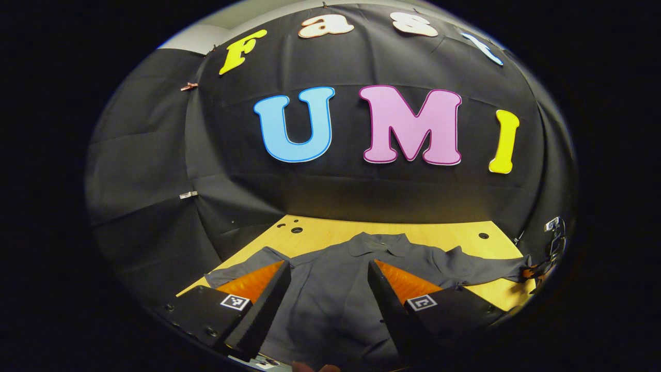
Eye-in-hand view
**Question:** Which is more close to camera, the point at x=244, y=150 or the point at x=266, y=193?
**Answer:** point at x=244, y=150

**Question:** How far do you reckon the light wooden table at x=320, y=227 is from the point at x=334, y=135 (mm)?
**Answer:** 443

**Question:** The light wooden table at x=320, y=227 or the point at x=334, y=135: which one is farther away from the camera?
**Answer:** light wooden table at x=320, y=227

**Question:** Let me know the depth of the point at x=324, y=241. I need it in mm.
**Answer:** 608

